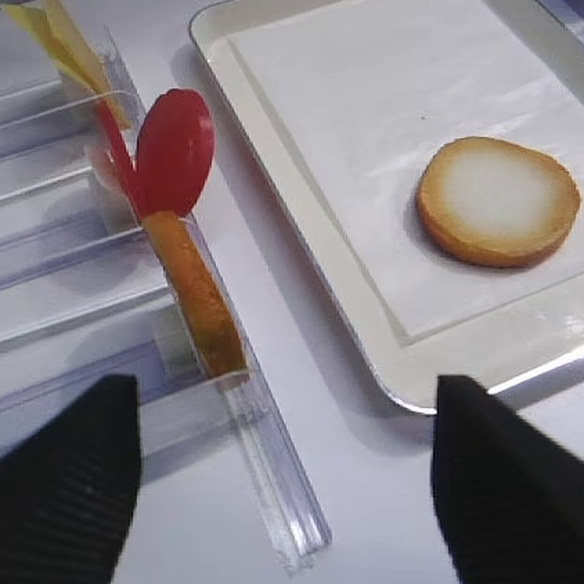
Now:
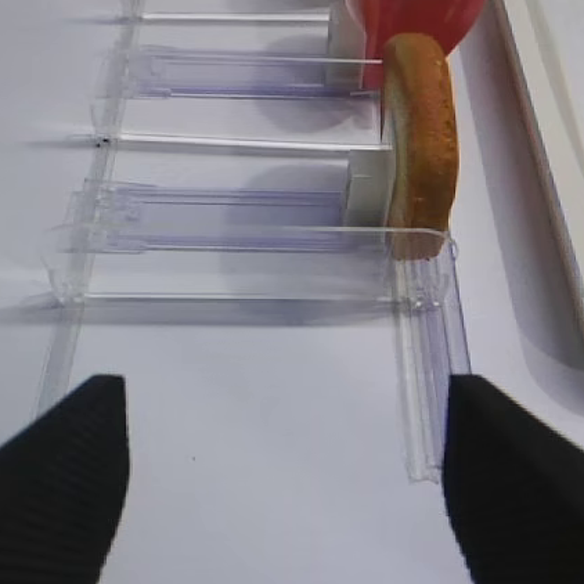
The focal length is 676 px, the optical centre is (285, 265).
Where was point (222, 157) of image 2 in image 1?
[37, 343]
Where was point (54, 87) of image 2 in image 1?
out of view
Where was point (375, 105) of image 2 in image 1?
hidden
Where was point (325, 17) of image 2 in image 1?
[87, 168]
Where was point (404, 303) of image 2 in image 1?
[240, 419]
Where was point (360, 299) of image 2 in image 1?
[203, 432]
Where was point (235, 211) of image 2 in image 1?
[67, 392]
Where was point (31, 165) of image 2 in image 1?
out of view
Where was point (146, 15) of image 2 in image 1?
out of view
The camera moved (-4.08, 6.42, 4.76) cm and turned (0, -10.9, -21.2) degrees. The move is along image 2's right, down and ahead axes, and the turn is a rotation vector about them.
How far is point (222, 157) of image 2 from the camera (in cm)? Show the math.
Same point in image 1: (37, 343)
Lens distortion: small
With the camera's turn undone = (37, 343) rotated by (0, 10.9, 21.2) degrees = (162, 272)
Disparity in y = 272 - 157 = 115 px
Pixels from centre = 272 - 265 = 7 px
Depth = (focal length * move down - pixels from centre * move ahead) / disparity = (676 * 6.42 - 7 * 4.76) / 115 = (4339.92 - 33.32) / 115 = 4306.6 / 115 = 37.4 cm
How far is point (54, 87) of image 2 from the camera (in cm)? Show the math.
Same point in image 1: out of view, so can't triangulate
Estimated depth ~ 39.9 cm
